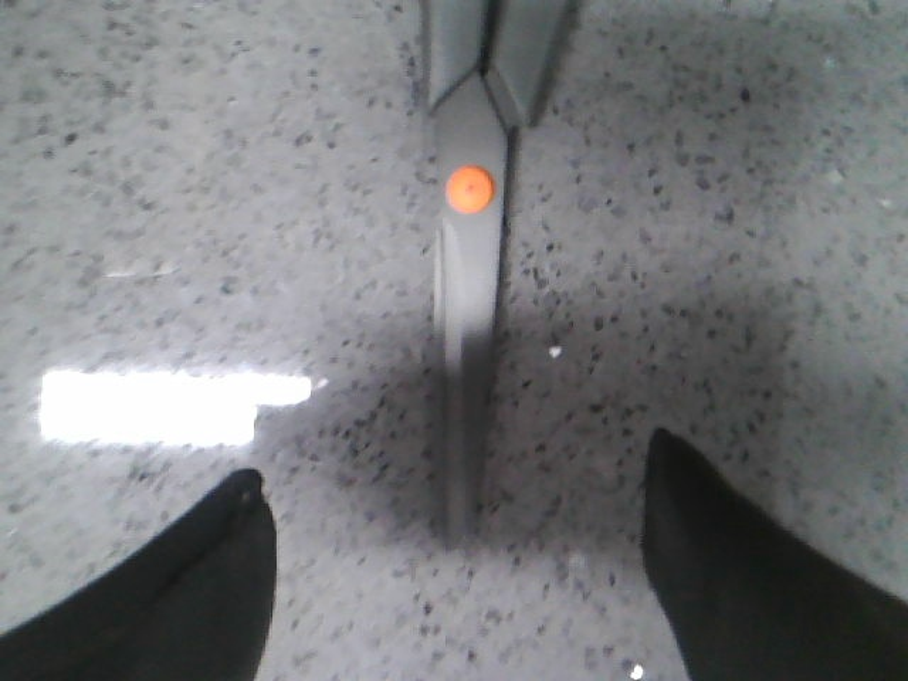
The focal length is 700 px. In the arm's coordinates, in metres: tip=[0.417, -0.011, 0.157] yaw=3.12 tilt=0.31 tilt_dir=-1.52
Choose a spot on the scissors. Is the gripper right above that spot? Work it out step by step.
Scissors: pixel (490, 48)
Where the gripper would land: (469, 459)
Error right in the image ≈ 0.006 m
Error up in the image ≈ 0.088 m
Image right, in the arm's axes = (cos(yaw), sin(yaw)) = (cos(3.12), sin(3.12)) = (-1.000, 0.022)
Image up, in the arm's axes = (-sin(yaw), cos(yaw)) = (-0.022, -1.000)
Move = error right * image right + error up * image up = 0.006 * (-1.000, 0.022) + 0.088 * (-0.022, -1.000) = (-0.008, -0.088) m
Target = tip + move = (0.417, -0.011) + (-0.008, -0.088) = (0.409, -0.099) m
Distance to move = sqrt((-0.008)^2 + (-0.088)^2) = 0.088 m
Lined up (within 0.02 m)? 0.088 >= 0.02, so no
